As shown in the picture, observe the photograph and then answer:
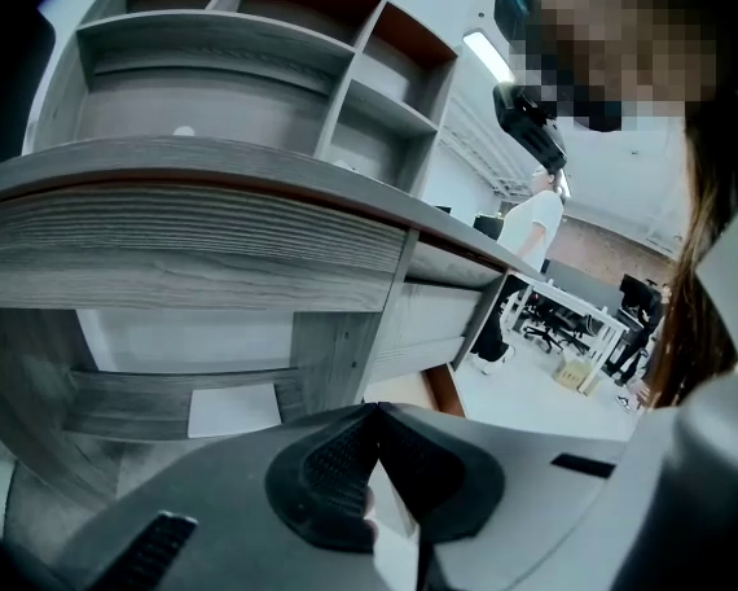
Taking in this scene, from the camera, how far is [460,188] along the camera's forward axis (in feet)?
12.831

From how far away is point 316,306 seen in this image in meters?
0.135

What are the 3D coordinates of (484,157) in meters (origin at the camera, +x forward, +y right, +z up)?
(3.310, 2.412, 2.952)

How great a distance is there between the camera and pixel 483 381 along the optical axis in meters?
1.134

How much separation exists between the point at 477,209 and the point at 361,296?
5504mm

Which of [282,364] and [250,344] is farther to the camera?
[282,364]

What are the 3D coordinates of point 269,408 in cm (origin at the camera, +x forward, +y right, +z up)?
(37.6, -22.7, -25.5)

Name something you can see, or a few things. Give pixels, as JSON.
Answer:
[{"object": "white table", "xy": [572, 301]}]

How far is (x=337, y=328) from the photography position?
25.5cm

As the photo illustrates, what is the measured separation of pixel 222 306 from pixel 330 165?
0.098 metres

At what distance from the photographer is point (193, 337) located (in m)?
0.409

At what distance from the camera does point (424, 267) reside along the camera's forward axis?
0.649 ft

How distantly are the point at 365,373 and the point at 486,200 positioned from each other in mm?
5806

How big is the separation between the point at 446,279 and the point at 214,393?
20.97 inches

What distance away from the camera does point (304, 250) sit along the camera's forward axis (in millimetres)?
115

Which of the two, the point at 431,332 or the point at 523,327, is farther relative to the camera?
the point at 523,327

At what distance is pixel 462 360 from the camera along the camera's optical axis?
1.067 ft

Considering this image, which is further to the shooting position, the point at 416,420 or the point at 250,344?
the point at 250,344
